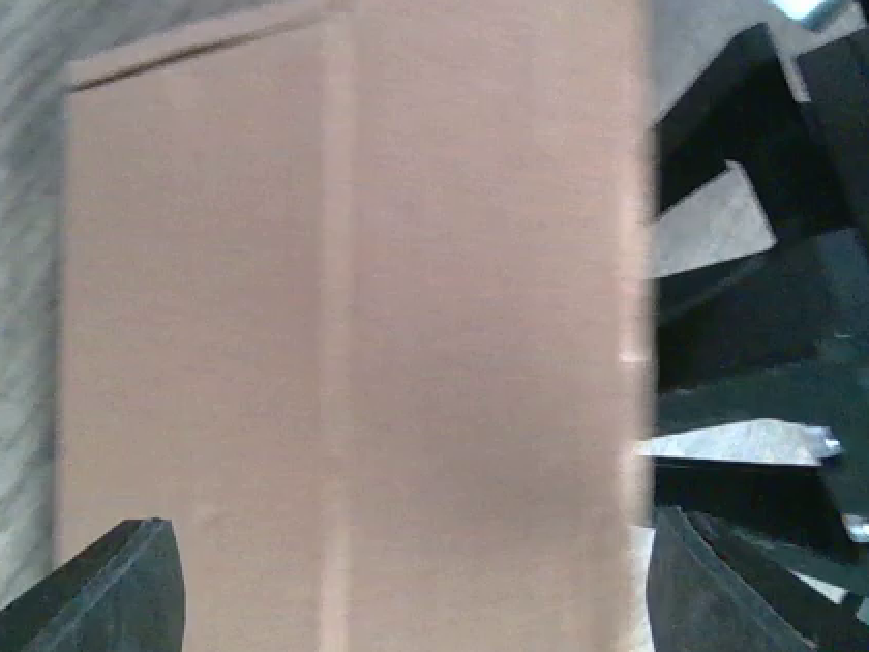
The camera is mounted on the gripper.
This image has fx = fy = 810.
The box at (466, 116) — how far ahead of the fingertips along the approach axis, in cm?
~4.5 cm
